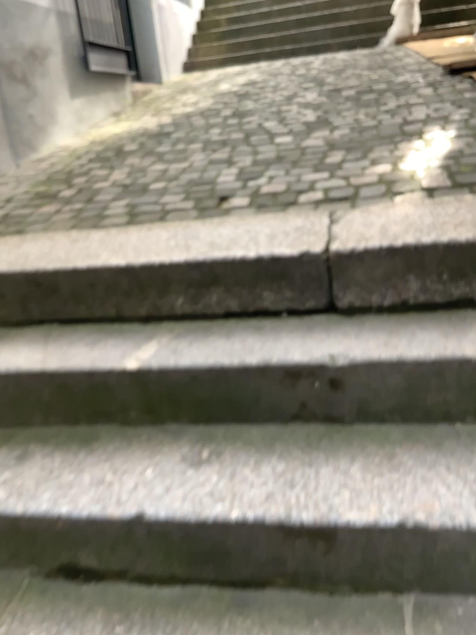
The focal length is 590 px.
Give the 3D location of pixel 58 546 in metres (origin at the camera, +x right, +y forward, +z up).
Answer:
(-0.37, 1.22, -0.47)

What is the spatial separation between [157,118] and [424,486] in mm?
3414

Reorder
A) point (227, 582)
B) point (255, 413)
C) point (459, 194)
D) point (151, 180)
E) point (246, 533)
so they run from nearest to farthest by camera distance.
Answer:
point (246, 533) → point (227, 582) → point (255, 413) → point (459, 194) → point (151, 180)

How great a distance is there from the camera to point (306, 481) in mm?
1168

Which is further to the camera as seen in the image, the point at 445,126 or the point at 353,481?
the point at 445,126

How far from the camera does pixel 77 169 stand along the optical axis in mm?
2893

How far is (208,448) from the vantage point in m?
1.31

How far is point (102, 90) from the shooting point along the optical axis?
13.9ft

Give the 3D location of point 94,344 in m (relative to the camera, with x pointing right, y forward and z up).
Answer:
(-0.37, 1.53, -0.07)

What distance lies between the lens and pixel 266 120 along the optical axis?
11.1 ft

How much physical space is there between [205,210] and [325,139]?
99cm

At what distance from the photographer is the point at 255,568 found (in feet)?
3.71

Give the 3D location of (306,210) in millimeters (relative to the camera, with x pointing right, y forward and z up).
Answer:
(214, 1834, 331)

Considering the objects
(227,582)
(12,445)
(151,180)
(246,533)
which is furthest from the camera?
(151,180)

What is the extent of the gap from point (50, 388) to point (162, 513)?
1.61 feet

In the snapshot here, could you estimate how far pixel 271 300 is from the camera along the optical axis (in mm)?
1492

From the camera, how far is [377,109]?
3145 mm

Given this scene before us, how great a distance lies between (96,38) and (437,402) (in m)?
3.84

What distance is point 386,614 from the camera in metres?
1.06

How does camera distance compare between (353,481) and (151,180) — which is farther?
(151,180)

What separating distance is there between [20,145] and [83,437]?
220 centimetres

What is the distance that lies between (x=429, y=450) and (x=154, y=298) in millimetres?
789

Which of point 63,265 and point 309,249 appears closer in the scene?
point 309,249
